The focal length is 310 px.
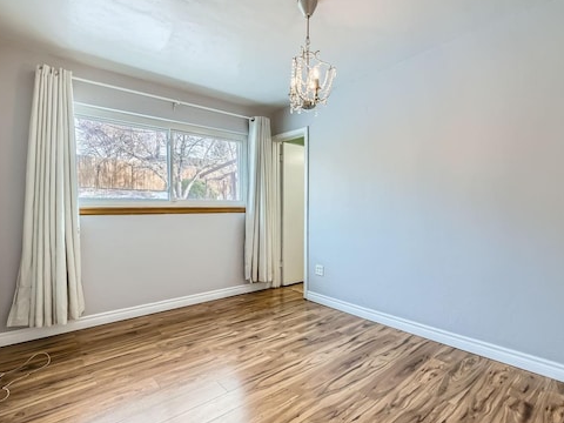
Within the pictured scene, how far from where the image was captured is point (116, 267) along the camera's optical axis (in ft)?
10.1

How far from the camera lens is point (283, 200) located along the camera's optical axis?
4342 mm

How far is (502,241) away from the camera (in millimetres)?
2231

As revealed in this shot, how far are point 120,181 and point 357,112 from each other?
2557 mm

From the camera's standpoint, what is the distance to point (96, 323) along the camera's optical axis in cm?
293

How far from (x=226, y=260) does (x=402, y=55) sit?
9.59 ft

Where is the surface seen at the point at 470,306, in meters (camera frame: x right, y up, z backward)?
(1.48, -0.74, -2.41)

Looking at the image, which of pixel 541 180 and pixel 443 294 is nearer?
pixel 541 180

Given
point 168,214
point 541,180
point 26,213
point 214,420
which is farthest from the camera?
point 168,214

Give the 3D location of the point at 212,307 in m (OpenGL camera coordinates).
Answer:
(-0.80, -1.09, -3.50)

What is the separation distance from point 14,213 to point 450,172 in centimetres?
360

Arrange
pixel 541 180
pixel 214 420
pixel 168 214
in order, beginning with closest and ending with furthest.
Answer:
pixel 214 420 → pixel 541 180 → pixel 168 214

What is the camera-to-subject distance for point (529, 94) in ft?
6.86

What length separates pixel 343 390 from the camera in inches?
75.1

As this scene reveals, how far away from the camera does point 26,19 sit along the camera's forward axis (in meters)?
2.15

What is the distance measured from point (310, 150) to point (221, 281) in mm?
1958

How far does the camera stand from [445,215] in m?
2.53

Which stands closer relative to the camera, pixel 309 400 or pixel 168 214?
pixel 309 400

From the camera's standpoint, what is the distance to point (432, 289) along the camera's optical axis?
262 centimetres

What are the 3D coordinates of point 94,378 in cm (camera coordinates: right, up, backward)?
(-124, -111, -205)

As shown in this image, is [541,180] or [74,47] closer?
[541,180]

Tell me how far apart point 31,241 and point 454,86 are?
3.66m

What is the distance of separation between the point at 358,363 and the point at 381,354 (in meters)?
0.25
